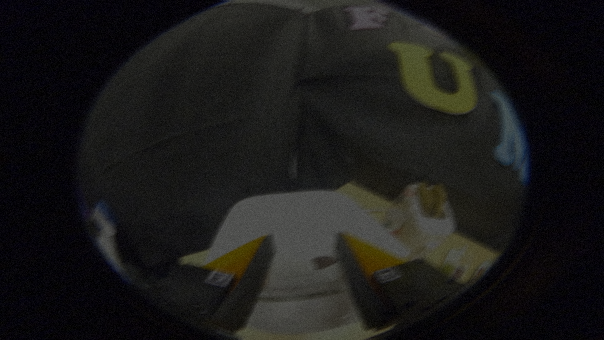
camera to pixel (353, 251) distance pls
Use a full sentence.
Judging by eye, pixel (353, 251) is 10.4 centimetres from the camera.
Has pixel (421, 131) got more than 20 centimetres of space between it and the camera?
Yes.
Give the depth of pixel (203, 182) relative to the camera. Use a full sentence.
Judging by eye, pixel (203, 182) is 46.8 centimetres from the camera.
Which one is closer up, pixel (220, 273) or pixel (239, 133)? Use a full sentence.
Between pixel (220, 273) and pixel (239, 133), the one closer to the camera is pixel (220, 273).
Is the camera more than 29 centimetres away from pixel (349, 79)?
Yes.
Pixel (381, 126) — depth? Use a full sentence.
Along the camera's viewing axis, pixel (381, 126) is 40.5 centimetres out.
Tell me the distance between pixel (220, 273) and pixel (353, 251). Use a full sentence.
The Euclidean distance from pixel (220, 273) to pixel (353, 251) measures 10.1 centimetres.
